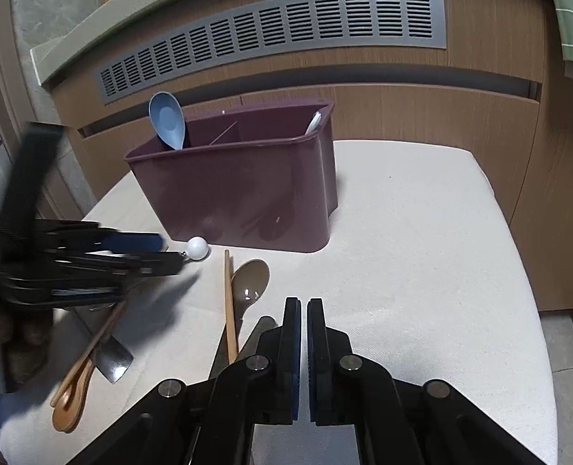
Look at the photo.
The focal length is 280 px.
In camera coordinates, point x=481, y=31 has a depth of 22 cm.
